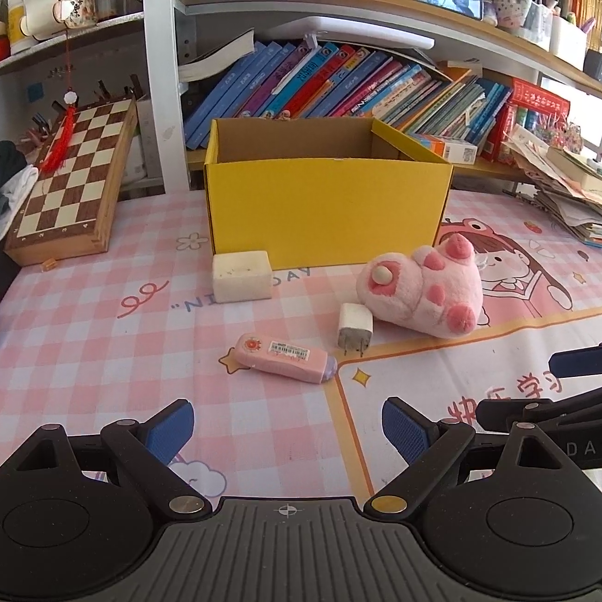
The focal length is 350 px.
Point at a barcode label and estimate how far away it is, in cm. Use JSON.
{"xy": [277, 348], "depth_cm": 25.0}
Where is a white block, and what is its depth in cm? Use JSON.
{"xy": [243, 277], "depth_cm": 29.7}
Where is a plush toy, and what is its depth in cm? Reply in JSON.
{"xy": [428, 291], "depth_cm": 24.4}
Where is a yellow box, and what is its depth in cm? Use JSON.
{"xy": [325, 191], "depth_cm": 28.9}
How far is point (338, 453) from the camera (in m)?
0.211
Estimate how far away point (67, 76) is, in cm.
50.9
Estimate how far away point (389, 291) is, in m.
0.255
